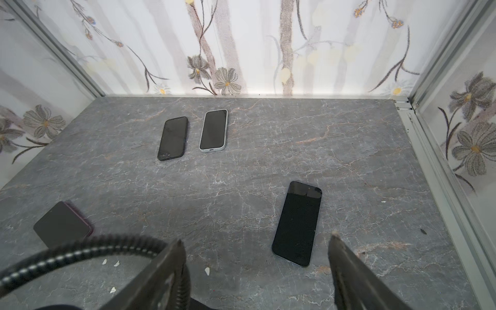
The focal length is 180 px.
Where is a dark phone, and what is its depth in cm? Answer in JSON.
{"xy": [296, 223], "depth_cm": 34.3}
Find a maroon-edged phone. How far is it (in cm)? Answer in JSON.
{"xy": [62, 224], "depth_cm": 41.1}
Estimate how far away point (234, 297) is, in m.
0.296
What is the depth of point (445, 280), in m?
0.275
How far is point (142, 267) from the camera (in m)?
0.340
